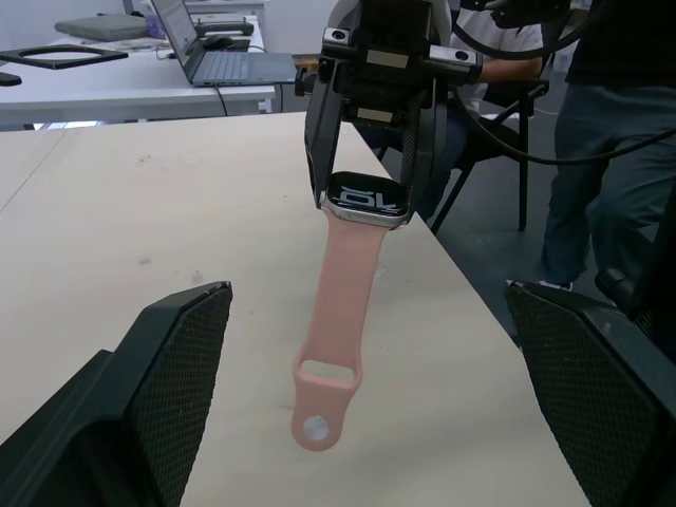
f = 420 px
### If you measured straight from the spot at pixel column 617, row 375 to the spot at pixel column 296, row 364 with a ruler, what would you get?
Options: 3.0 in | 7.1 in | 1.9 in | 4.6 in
4.6 in

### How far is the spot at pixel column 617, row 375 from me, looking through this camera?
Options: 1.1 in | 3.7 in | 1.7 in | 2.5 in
2.5 in

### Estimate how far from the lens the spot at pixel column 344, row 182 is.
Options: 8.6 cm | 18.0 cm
18.0 cm

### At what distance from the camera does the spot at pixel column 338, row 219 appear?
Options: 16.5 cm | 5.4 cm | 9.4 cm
16.5 cm

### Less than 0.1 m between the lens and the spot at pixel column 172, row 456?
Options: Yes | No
Yes

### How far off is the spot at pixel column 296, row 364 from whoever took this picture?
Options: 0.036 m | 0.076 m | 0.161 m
0.161 m

